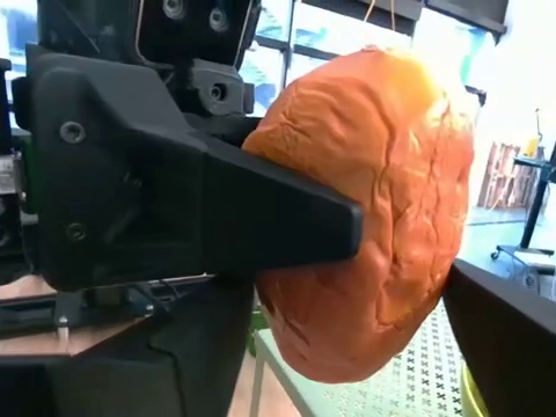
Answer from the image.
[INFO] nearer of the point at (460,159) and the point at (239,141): the point at (460,159)
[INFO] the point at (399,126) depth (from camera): 7.4 cm
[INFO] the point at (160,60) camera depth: 15.1 cm
